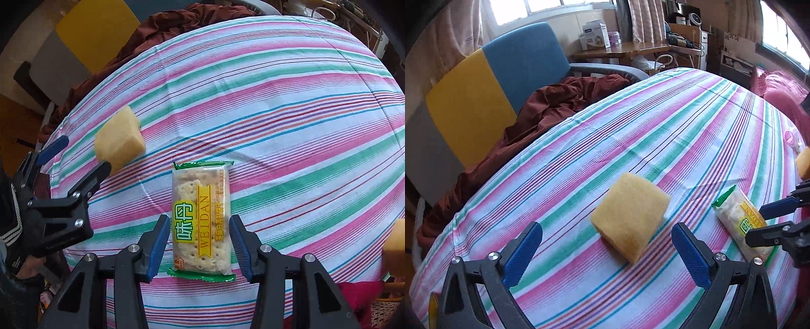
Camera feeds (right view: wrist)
[request] the yellow sponge block at (629, 218) how wide
[reply] 5.8 centimeters.
